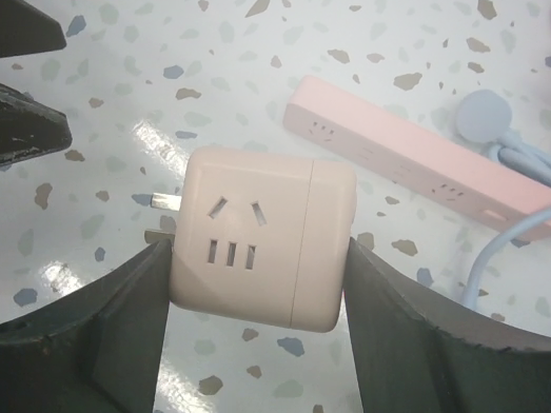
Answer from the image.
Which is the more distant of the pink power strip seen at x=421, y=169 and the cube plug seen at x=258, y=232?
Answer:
The pink power strip.
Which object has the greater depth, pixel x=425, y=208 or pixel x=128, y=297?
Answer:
Pixel x=425, y=208.
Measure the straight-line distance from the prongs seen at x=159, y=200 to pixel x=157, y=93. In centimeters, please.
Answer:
Roughly 8.6 centimetres.
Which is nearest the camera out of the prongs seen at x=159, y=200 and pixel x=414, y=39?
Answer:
The prongs seen at x=159, y=200.
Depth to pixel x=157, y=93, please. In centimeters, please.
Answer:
Roughly 31.6 centimetres.
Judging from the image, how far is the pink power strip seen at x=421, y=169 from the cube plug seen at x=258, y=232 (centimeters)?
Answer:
Roughly 18.4 centimetres.
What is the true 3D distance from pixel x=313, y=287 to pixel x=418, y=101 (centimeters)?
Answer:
Roughly 25.2 centimetres.
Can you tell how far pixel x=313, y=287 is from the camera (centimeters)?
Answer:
Roughly 12.9 centimetres.
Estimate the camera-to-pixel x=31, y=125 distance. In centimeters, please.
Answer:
Roughly 13.3 centimetres.
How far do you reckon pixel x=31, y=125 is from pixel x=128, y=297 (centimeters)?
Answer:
Roughly 7.6 centimetres.
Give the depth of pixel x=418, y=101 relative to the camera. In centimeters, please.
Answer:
Roughly 33.2 centimetres.
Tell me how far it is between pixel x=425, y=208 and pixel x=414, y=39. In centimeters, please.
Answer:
Roughly 14.3 centimetres.
